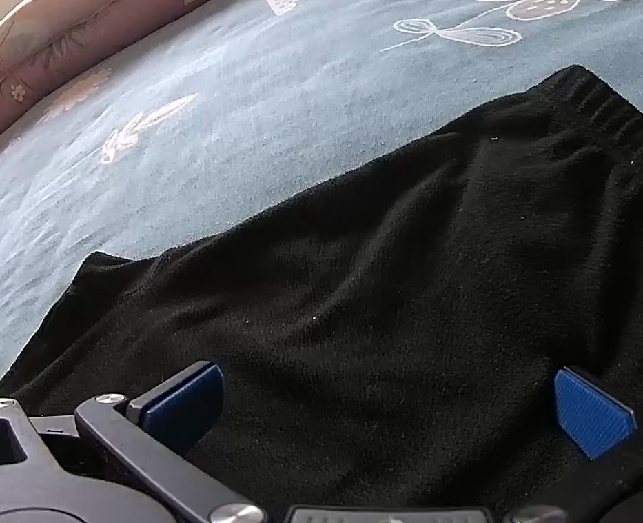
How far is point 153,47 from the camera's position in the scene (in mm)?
732

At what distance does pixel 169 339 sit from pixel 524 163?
0.165 metres

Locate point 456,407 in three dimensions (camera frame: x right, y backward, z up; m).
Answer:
(0.040, -0.146, -0.044)

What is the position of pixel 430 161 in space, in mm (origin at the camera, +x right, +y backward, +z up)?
(47, -216, 44)

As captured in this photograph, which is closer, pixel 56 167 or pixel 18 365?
pixel 18 365

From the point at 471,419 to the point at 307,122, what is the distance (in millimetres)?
227

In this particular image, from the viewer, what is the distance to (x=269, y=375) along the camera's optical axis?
0.183 meters

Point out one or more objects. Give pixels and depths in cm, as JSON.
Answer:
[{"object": "black garment", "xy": [442, 259], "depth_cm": 18.6}, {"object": "blue flowered bed sheet", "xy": [338, 66], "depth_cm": 36.6}]

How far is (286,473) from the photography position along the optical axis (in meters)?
0.155

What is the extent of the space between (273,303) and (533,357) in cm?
10.6

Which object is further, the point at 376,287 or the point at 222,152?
the point at 222,152

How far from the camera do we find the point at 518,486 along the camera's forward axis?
12.2 centimetres

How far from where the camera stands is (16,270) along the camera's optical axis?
0.376 meters

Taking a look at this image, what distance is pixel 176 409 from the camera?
110 mm

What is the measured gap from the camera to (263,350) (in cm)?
18.9

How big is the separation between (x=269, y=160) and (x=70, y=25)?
0.822m

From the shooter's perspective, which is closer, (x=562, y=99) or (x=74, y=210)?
(x=562, y=99)

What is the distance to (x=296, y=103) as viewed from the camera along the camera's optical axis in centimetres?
34.5
